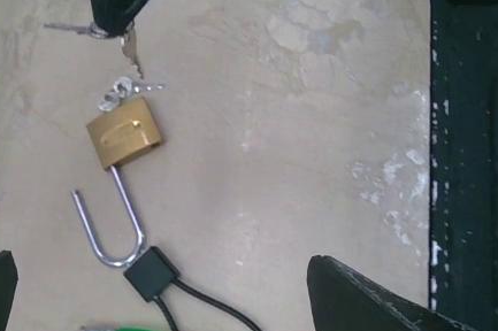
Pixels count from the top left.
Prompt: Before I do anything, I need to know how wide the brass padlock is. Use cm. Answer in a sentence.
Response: The breadth of the brass padlock is about 5.7 cm.

